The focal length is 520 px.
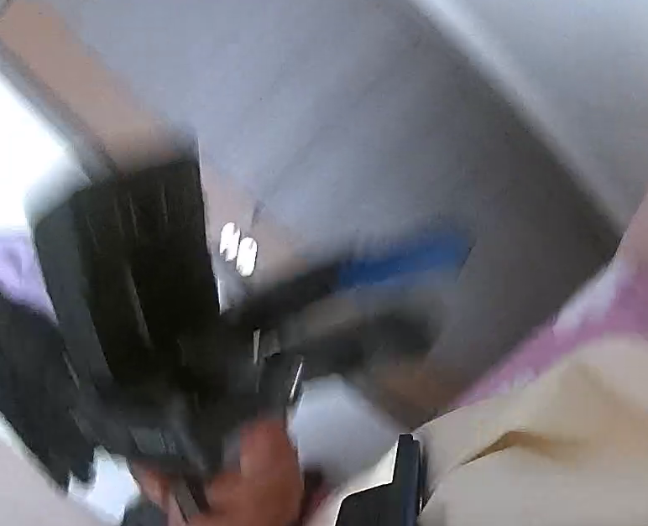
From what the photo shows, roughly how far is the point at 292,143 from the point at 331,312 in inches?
42.37

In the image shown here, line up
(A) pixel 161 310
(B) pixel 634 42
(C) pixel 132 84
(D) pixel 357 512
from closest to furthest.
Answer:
(D) pixel 357 512, (A) pixel 161 310, (B) pixel 634 42, (C) pixel 132 84

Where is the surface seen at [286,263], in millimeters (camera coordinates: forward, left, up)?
(1301, 94, -1)

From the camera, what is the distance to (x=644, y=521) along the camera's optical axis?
2.76 inches

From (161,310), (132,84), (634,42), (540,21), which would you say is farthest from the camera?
(132,84)

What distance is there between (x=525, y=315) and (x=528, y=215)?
0.936 feet

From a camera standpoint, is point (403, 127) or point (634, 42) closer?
point (634, 42)

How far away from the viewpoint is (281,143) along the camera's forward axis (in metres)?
1.219

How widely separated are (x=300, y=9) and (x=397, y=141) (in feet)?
1.316

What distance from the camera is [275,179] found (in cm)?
124.5

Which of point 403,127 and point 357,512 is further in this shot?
point 403,127

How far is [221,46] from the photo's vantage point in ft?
3.740

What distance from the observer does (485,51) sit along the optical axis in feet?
3.763

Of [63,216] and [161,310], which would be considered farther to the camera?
[161,310]

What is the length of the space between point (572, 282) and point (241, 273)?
2.962 ft

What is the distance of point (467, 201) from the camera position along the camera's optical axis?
4.181 ft

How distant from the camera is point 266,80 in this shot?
1.169 metres

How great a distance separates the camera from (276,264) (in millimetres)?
1299

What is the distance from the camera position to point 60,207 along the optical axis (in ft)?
0.440

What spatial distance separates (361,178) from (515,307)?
55.6 centimetres

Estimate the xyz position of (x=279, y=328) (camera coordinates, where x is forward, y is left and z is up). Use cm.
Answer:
(18.8, 1.6, -2.3)

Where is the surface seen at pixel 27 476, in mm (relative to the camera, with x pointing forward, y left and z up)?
(1295, 942, -599)

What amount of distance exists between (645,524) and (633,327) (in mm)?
289
